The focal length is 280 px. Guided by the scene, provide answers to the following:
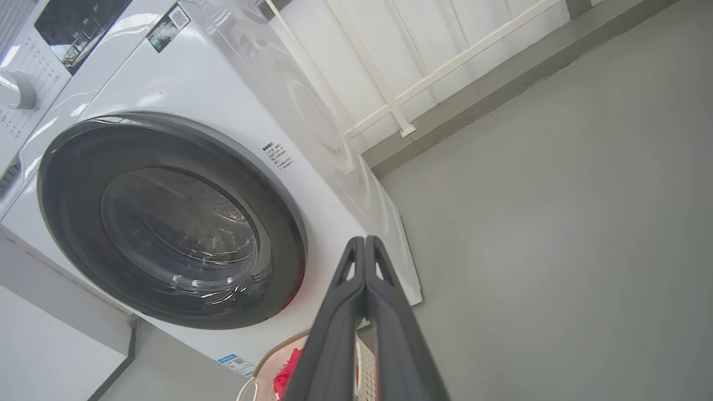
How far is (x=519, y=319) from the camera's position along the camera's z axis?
0.507 meters

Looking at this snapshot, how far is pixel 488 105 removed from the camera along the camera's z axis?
112.2 cm

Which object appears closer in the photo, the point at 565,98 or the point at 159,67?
the point at 159,67

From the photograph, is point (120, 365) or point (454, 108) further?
point (120, 365)

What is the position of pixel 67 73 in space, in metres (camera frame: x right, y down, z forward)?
(-0.414, -0.213, 0.369)

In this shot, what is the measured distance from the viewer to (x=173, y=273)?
61.6cm

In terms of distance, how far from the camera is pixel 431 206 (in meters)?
0.917

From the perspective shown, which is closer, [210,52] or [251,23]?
[210,52]

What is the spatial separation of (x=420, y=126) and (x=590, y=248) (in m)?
0.929

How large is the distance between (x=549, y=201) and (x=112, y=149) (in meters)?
0.875

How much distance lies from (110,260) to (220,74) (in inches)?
17.81

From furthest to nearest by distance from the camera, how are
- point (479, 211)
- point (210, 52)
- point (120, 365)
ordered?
point (120, 365)
point (479, 211)
point (210, 52)

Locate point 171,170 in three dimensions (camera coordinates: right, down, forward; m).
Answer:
(-0.300, -0.083, 0.439)

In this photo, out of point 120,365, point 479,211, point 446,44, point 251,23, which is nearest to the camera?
point 251,23

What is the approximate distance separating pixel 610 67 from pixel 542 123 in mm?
299

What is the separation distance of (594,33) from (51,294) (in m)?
2.865

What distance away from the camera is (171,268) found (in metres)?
0.618

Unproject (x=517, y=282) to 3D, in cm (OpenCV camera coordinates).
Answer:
(33.0, 12.4, 56.0)

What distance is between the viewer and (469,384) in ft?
1.580

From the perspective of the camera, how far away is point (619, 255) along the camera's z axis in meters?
0.480

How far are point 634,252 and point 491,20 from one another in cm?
113.2

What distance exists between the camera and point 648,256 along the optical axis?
45.0cm

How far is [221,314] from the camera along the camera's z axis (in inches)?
23.89
